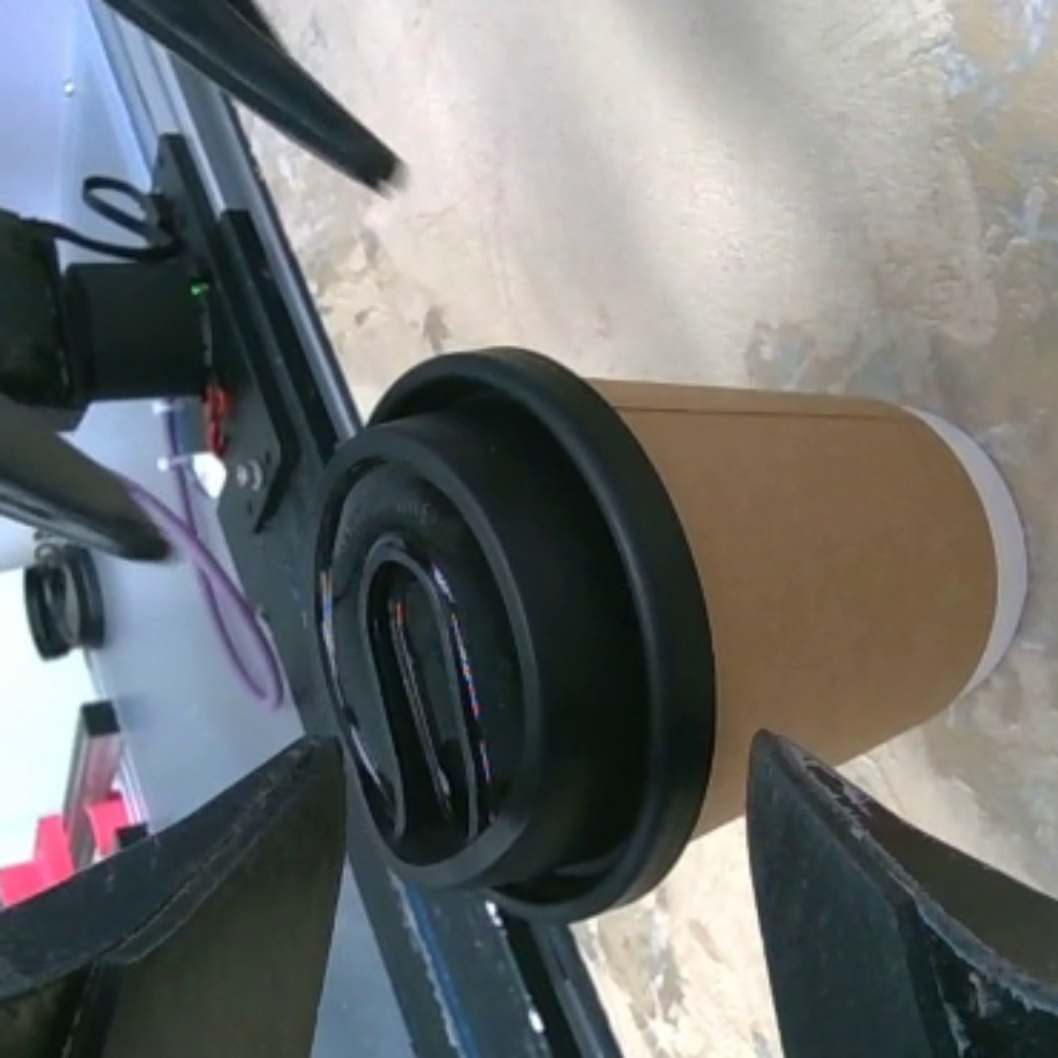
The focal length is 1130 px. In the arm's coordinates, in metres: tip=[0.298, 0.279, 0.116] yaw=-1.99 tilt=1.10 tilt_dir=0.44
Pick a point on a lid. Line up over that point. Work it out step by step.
Lid: at (507, 590)
Going straight down, the gripper lands at: (540, 759)
Offset right in the image ≈ -0.002 m
Offset up in the image ≈ 0.023 m
Image right, in the arm's axes = (cos(yaw), sin(yaw)) = (cos(-1.99), sin(-1.99)) = (-0.407, -0.913)
Image up, in the arm's axes = (-sin(yaw), cos(yaw)) = (0.913, -0.407)
Move = offset right × image right + offset up × image up = -0.002 × (-0.407, -0.913) + 0.023 × (0.913, -0.407) = (0.022, -0.008) m
Target = tip + move = (0.298, 0.279) + (0.022, -0.008) = (0.320, 0.271) m
Length of the move = √(0.022² + (-0.008)²) = 0.023 m
Already lined up (within 0.02 m)? 0.023 ≥ 0.02, so no
